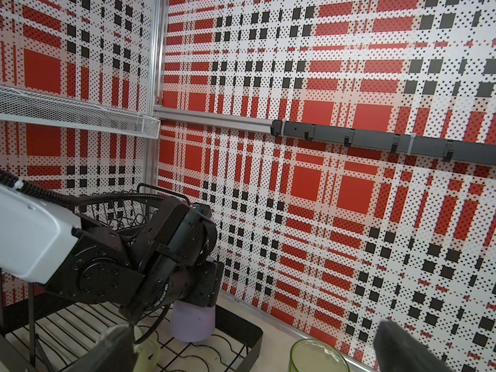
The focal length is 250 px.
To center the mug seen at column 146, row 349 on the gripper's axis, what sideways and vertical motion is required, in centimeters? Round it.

Left 16 centimeters, down 26 centimeters

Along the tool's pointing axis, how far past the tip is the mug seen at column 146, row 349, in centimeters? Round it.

18 centimeters

